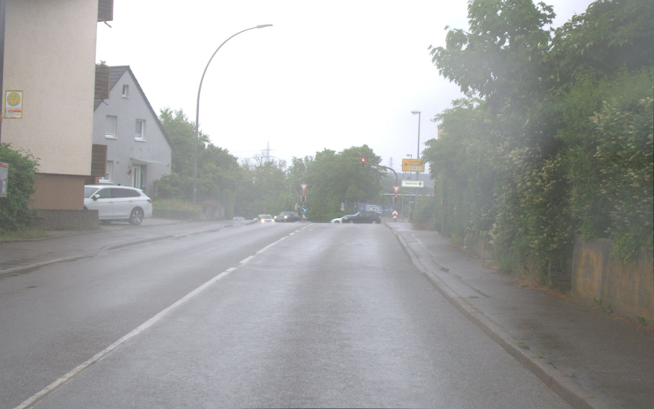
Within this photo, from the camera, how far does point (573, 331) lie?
12160 millimetres

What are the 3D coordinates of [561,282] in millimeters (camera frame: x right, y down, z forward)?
(3482, 1191, 17156)

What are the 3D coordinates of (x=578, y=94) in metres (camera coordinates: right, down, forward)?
(3.39, -1.40, 15.58)

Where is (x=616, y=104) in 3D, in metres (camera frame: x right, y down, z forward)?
(3.51, -1.14, 14.03)

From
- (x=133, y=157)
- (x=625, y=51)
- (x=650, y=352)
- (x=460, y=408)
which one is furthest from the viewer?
(x=133, y=157)

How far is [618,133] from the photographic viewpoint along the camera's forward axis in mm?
13861

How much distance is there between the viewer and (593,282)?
15.5m

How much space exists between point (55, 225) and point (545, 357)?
77.3 feet

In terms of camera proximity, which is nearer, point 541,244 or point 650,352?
point 650,352

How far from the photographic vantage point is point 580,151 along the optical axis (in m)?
15.1

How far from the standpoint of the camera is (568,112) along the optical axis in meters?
16.4

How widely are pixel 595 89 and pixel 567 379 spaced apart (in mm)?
6900

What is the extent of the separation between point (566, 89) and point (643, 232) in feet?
16.1

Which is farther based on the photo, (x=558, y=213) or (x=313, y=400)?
(x=558, y=213)

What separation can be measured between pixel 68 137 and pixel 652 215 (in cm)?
2815

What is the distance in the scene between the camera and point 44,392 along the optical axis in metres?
8.70

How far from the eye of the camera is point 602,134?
1457cm

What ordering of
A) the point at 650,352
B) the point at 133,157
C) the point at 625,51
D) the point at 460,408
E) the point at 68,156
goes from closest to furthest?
the point at 460,408 < the point at 650,352 < the point at 625,51 < the point at 68,156 < the point at 133,157

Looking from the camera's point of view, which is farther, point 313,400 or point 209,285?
point 209,285

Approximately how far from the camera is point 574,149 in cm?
1767

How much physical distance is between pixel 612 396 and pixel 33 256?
59.5 feet

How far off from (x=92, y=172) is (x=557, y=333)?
29023mm

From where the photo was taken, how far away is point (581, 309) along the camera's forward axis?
14585 millimetres
